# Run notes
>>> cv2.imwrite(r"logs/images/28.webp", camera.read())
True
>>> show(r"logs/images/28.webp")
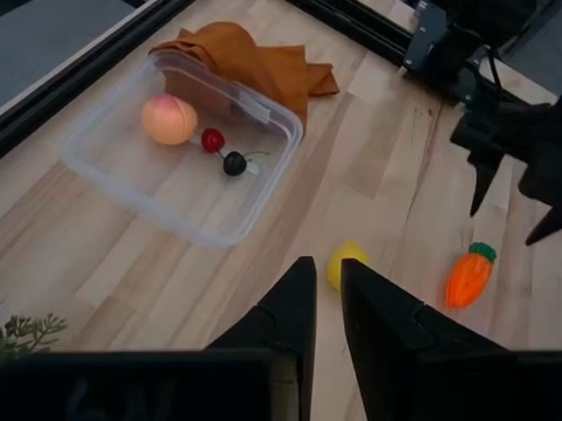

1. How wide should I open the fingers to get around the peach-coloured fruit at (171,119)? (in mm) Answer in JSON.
{"result_mm": 52}
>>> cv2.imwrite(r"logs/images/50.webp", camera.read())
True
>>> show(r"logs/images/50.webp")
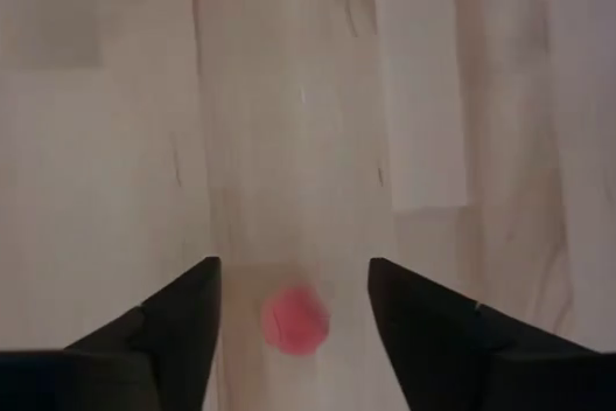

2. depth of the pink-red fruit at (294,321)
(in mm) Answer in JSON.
{"result_mm": 172}
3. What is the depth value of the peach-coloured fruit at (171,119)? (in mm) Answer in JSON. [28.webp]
{"result_mm": 366}
